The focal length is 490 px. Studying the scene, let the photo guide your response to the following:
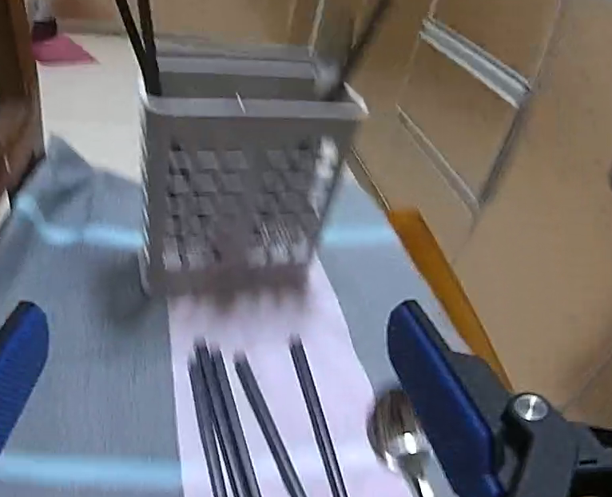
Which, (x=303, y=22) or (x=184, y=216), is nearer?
(x=184, y=216)

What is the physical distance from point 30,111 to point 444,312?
38.4 centimetres

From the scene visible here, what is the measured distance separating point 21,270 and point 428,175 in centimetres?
92.3

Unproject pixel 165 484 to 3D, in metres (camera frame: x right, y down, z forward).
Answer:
(-0.072, 0.136, 0.247)

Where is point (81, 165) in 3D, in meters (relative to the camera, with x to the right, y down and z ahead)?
(-0.218, -0.079, 0.440)

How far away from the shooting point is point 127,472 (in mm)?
246

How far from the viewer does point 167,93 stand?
0.32 metres

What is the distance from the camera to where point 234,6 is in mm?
2047

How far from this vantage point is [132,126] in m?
1.41

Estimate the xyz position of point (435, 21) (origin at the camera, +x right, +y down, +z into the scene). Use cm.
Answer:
(32.1, -51.3, 103.8)

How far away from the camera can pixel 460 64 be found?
0.94 meters

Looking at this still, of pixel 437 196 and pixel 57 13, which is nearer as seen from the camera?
pixel 437 196

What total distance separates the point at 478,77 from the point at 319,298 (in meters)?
0.70

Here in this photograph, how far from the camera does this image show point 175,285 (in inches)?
13.98

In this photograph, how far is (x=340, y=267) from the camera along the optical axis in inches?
16.64

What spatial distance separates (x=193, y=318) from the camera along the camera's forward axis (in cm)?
34.9

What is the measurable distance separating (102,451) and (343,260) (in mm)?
254

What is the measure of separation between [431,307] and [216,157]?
8.74 inches

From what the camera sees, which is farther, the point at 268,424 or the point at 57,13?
the point at 57,13

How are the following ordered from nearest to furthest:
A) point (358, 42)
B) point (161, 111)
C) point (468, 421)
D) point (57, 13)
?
point (468, 421) → point (161, 111) → point (358, 42) → point (57, 13)

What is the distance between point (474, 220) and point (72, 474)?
0.86 metres

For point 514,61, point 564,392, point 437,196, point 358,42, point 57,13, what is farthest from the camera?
point 57,13

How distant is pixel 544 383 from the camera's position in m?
0.72
